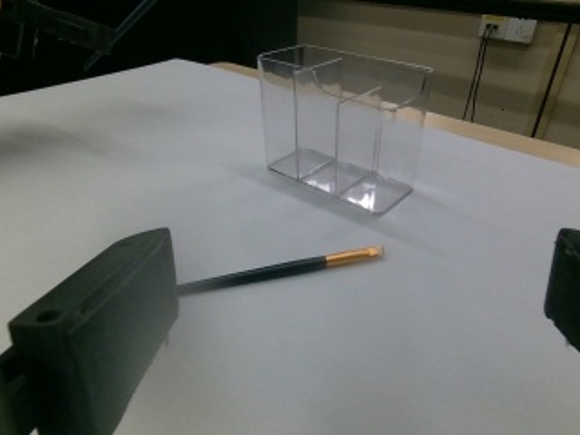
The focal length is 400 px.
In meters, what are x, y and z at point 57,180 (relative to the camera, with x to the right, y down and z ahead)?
(-0.204, -0.033, 0.365)

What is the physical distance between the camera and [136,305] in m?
0.07

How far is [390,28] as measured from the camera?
151.3 cm

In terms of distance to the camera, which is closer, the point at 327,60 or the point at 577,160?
the point at 327,60

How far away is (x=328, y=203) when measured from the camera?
1.044 feet

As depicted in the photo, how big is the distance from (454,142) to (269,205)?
0.22 m

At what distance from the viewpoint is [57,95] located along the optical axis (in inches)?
22.14

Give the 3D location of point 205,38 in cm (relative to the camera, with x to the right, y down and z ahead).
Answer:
(-28.9, -62.2, 139.3)

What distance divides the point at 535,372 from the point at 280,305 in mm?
137

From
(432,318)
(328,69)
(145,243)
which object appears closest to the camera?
(145,243)

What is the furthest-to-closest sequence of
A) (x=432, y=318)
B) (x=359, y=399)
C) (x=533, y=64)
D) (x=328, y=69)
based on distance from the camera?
(x=533, y=64) > (x=328, y=69) > (x=432, y=318) > (x=359, y=399)

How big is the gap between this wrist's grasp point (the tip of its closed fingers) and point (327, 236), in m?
0.17

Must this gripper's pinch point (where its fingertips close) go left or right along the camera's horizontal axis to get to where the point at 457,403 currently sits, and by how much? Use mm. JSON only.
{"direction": "right", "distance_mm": 59}

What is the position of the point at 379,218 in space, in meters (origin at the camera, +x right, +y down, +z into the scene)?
(0.070, 0.001, 0.299)

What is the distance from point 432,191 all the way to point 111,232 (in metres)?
0.26

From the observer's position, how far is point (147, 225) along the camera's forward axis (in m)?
0.30

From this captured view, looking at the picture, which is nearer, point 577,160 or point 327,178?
point 327,178

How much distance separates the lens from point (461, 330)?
20.8 cm

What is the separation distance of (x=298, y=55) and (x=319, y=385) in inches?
10.56

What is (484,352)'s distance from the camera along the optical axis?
0.641ft

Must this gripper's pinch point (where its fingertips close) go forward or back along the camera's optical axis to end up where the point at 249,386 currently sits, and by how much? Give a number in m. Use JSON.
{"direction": "forward", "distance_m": 0.077}

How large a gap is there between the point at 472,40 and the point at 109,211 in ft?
4.64

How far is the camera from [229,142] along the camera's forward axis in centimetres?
42.2

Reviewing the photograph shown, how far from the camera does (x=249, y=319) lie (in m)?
0.22

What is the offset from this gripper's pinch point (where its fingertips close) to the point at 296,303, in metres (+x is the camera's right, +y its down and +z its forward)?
(-0.014, 0.044, 0.120)

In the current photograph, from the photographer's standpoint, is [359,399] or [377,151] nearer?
[359,399]

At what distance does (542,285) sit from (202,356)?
20.6 cm
